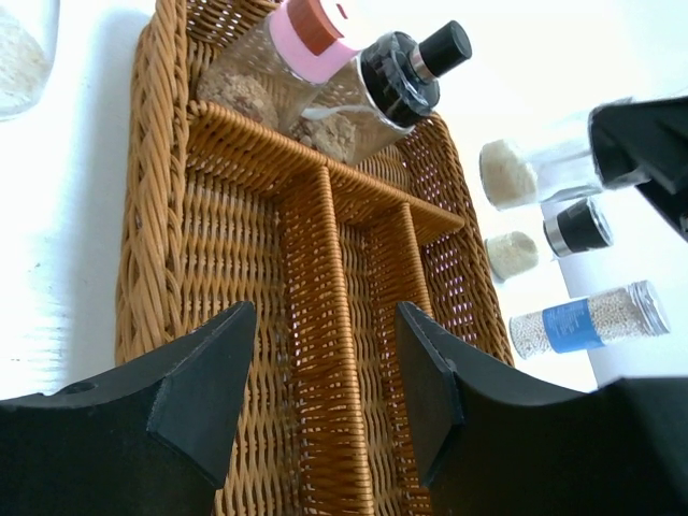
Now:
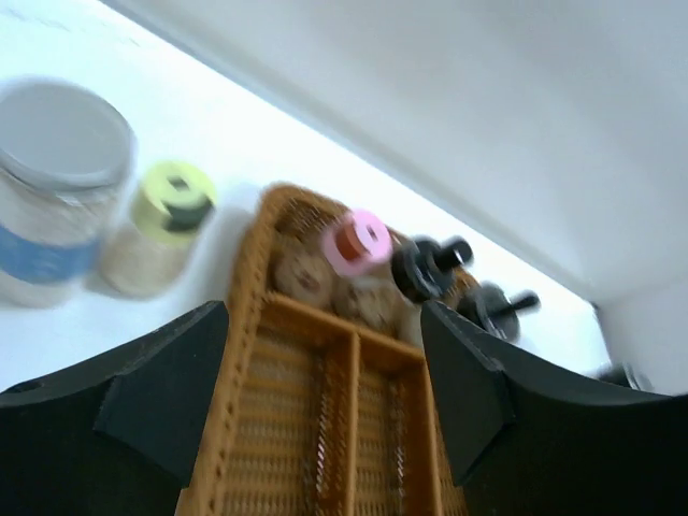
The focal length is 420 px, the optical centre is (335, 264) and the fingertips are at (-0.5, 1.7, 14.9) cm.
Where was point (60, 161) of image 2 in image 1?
out of view
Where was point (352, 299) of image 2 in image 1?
[305, 133]
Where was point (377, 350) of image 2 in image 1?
[349, 193]
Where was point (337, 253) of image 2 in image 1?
[296, 42]
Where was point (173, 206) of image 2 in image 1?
out of view
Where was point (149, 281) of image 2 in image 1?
out of view
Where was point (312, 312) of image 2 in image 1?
[264, 133]
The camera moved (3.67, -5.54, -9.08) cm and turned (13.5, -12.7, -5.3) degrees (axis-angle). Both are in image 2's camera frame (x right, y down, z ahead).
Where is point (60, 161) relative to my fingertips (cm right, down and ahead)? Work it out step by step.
Same point in image 1: out of view, so can't triangulate
Depth by eye ≈ 18.1 cm
Right of the camera ≈ -12.0 cm
Down from the camera ≈ -4.5 cm
From the fingertips = (right, down, depth) - fingertips = (-12.0, -4.5, 18.1) - (-0.5, 1.7, 14.9) = (-11.5, -6.2, 3.2) cm
Between the fingers? no
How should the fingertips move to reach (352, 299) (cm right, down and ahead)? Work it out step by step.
Same point in image 1: (305, 133)
Lens distortion: small
With the camera's turn undone = (305, 133) rotated by (-13.5, 12.7, 5.3) degrees = (406, 237)
Disparity in y = 237 - 299 = -62 px
Pixels from centre = 237 - 264 = -27 px
Depth = (focal length · move down - pixels from centre · move ahead) / disparity = (420 · (-5.54) - (-27) · (-9.08)) / (-62) = (-2326.8 - 245.16) / (-62) = -2571.96 / (-62) = 41.5 cm
Right of the camera = (x - centre x) · depth / focal length = (352 - 335) · 41.5 / 420 = 1.7 cm
Down from the camera = (y - centre y) · depth / focal length = (299 - 264) · 41.5 / 420 = 3.5 cm
From the fingertips = (right, down, depth) - fingertips = (1.7, 3.5, 41.5) - (-0.5, 1.7, 14.9) = (2.2, 1.8, 26.6) cm
Between the fingers? no
